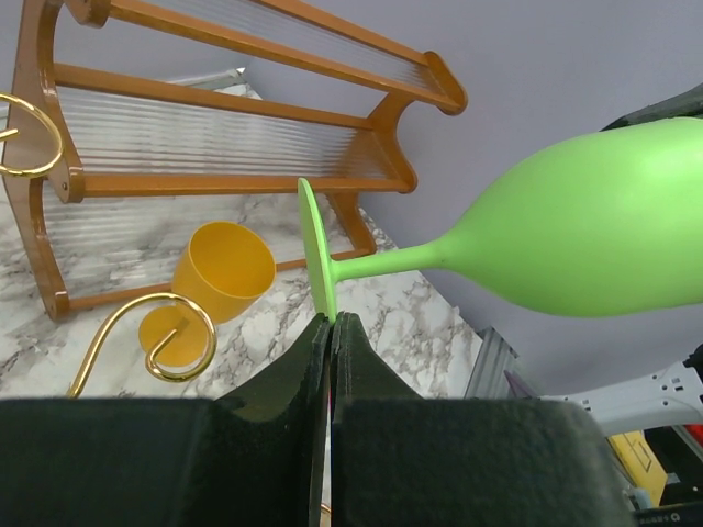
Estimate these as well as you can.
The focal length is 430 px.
How far does the camera sit from the point at (399, 213)?
(A) 0.496 m
(B) 0.887 m
Answer:
(B)
How far back from the lens is the point at (177, 145)?
(A) 0.326 m
(B) 0.494 m
Answer:
(B)
Can you tell how far the point at (36, 205) is from the camera?
(A) 1.560 m
(B) 0.641 m
(C) 0.411 m
(D) 1.000 m
Answer:
(C)
Estimate the camera's range to the point at (212, 214).
(A) 0.617 m
(B) 1.454 m
(C) 0.947 m
(D) 2.233 m
Answer:
(A)
